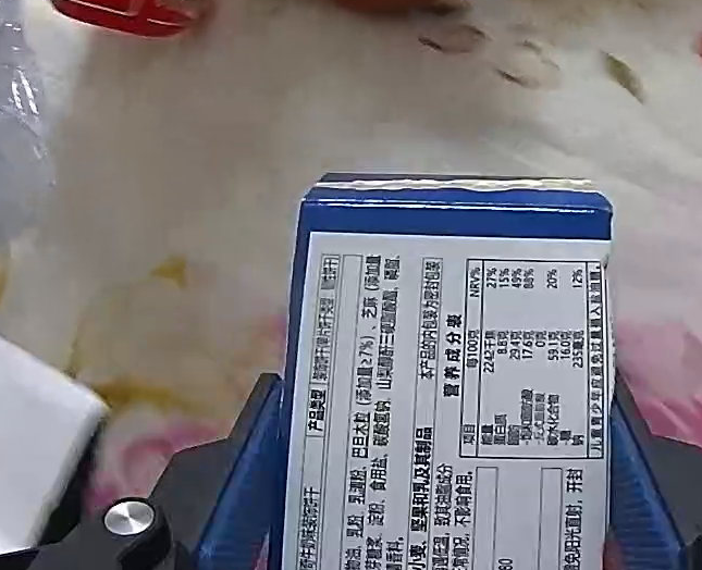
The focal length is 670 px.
Depth of the point at (x=163, y=70) from the viewer? Answer in a sentence. The range from the camera to the point at (x=163, y=70) is 18.1 centimetres.
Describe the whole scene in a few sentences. A blue box with a white label of Chinese text and a nutrition table sits between the gripper's blue and black fingers. Beneath it is a cream-coloured surface with pink and yellow floral patterns. Something clear and shiny is at the left edge, a white object is at the lower left, and part of a red object shows at the top.
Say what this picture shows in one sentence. A gripper is around a box with a white printed label, above a pale cloth with a floral pattern.
The blue box seen at (x=443, y=319) is how far from the camera? Answer in a sentence. The range from the camera to the blue box seen at (x=443, y=319) is 10.6 centimetres.
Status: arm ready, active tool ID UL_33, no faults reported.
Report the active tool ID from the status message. The active tool ID is UL_33.
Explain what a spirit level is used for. A spirit level is used to check whether a surface is perfectly horizontal or vertical.
What's the camera's distance to the point at (x=7, y=364)? Answer in a sentence. The range from the camera to the point at (x=7, y=364) is 13.4 centimetres.
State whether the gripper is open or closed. Partly open, around a box.
